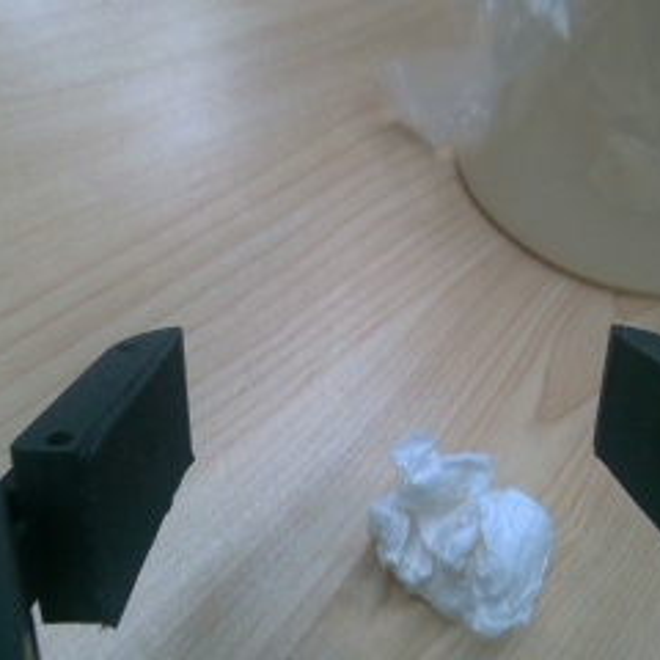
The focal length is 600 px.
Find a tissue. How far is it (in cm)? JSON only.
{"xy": [460, 532], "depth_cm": 12.3}
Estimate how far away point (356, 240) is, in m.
0.211
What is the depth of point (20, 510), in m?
0.066
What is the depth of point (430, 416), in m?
0.174
